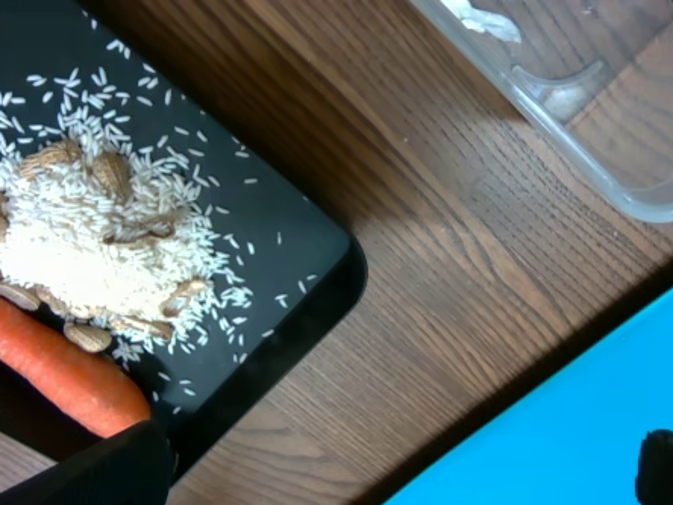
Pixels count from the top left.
Input: Relative move from jaws to the black tray seen at 46,40?
Output: Left 147 mm; up 70 mm; forward 149 mm.
Input: For alignment with the carrot seen at 76,378, would you move the gripper left or right?
Output: Left.
Input: From the fingertips, how far forward (along the gripper axis) is the carrot seen at 76,378?
Output: Approximately 121 mm.
